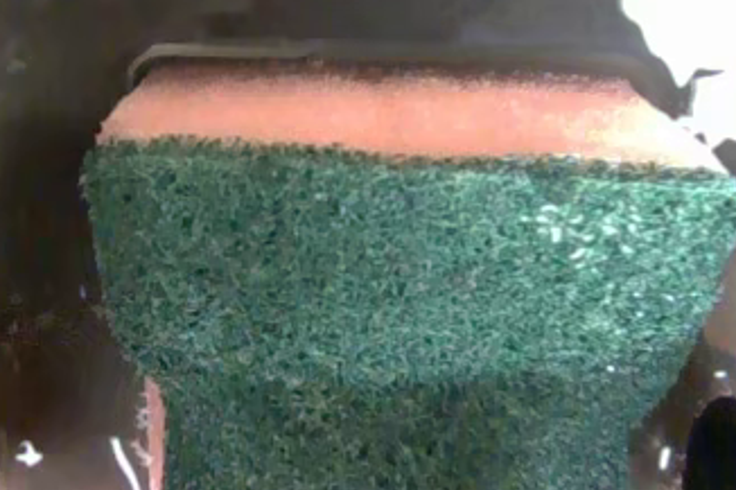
Determine the lateral and vertical displacement of the end effector required to align it with the sponge in the gripper's frame. Use millimetres. Format: JSON Use signs: + is left and down. Answer: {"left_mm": -8, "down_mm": -30}
At what distance from the camera does the sponge appear? Use millimetres. Format: JSON Answer: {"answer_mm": 69}
